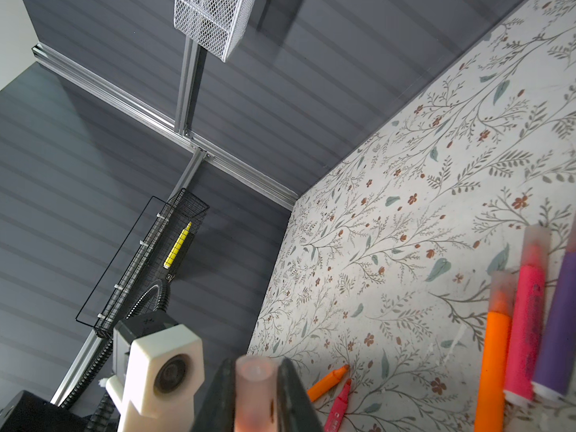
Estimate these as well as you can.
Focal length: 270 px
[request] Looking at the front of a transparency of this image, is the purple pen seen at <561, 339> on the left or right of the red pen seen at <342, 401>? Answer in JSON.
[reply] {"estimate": "right"}
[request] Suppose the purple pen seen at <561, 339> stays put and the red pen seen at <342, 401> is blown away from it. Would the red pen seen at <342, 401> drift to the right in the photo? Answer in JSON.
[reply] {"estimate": "no"}
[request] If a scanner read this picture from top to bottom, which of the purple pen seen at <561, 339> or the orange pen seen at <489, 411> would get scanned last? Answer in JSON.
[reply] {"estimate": "the orange pen"}
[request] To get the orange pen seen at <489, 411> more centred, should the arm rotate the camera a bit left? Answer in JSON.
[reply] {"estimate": "no"}
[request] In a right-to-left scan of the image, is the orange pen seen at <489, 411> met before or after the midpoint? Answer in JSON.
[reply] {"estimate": "before"}
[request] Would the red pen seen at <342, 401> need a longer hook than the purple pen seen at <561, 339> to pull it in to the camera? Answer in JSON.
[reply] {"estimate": "yes"}
